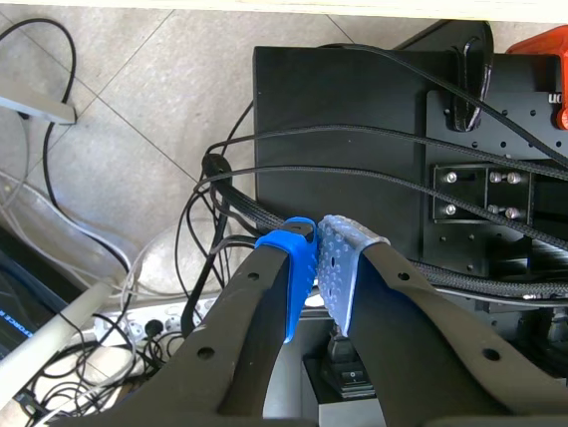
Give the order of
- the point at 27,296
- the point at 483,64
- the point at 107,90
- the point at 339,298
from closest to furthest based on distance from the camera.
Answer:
the point at 339,298
the point at 483,64
the point at 27,296
the point at 107,90

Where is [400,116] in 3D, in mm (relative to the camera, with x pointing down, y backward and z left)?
(-93, -376, -111)

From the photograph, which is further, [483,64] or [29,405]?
[29,405]

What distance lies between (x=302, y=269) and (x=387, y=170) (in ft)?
0.959

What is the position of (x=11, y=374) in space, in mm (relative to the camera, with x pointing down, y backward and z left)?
(184, -442, 311)

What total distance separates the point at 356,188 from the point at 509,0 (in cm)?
25.1

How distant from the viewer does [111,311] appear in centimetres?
82.8

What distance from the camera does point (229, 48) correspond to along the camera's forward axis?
818 millimetres

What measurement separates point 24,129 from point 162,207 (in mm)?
313

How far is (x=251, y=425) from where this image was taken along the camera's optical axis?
43 mm

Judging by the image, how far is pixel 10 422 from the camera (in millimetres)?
840

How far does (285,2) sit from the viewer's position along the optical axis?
0.430 ft

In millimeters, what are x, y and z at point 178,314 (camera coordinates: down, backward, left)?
(218, -842, 226)

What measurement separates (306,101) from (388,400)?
12.24 inches

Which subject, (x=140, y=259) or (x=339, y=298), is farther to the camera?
(x=140, y=259)

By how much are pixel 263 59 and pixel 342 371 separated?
0.288 m

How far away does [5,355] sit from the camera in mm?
613

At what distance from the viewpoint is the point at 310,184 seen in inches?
14.70

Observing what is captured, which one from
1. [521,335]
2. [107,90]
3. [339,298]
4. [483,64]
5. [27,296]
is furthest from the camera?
[107,90]

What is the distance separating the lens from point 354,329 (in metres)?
0.104

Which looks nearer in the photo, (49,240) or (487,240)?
(487,240)

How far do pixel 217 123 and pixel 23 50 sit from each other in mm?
401

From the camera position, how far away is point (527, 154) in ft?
1.267
